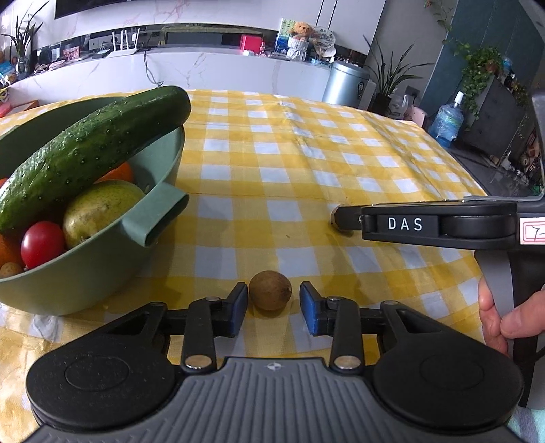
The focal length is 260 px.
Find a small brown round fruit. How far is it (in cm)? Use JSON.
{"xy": [270, 290], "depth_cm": 15.5}
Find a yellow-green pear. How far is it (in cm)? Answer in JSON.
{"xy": [99, 208], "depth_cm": 11.5}
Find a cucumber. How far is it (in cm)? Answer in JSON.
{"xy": [89, 153], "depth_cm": 10.7}
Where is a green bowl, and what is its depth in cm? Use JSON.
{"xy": [85, 273], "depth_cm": 8.7}
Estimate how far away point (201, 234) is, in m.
0.197
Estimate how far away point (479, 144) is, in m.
2.153
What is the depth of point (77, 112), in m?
0.169
